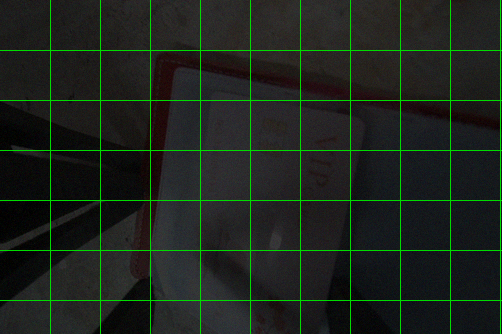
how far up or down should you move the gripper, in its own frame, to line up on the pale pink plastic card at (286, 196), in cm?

Up 2.6 cm

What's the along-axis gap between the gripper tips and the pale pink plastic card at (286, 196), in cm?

1.7 cm

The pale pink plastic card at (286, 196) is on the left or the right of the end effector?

Right

